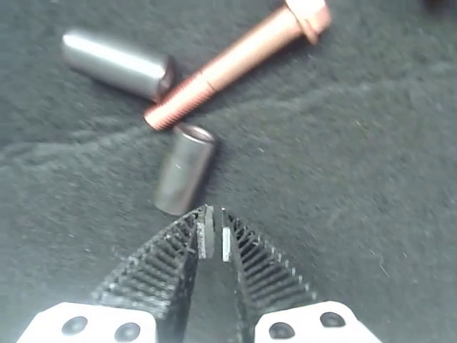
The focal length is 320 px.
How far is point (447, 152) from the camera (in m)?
0.131
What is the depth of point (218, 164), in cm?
14.9
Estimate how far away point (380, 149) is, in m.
0.134
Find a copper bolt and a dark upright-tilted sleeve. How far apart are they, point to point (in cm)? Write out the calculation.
Copper bolt: pixel (235, 60), depth ≈ 12.3 cm
Dark upright-tilted sleeve: pixel (184, 168), depth ≈ 13.9 cm
Gap across the image ≈ 4.6 cm
Depth gap = 13.9 - 12.3 = 1.6 cm
Total distance = √(gap across the image² + depth gap²) = √(4.6² + 1.6²) = 4.9 cm
